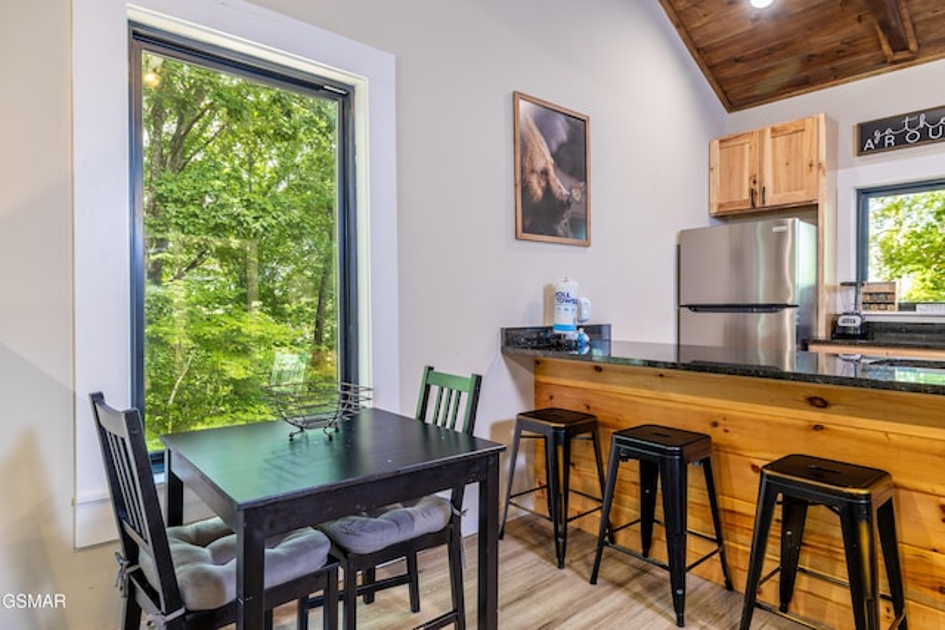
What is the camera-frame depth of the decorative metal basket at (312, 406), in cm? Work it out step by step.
Edges: (268, 395), (371, 397)
True span across the view ≈ 36.8 cm
Span in the image = √((371 - 268)² + (397 - 395)²) = 103 px
Focal length ≈ 530 px
Depth = focal length × true span / span in the image = 530 × 36.8 / 103 = 189.4 cm
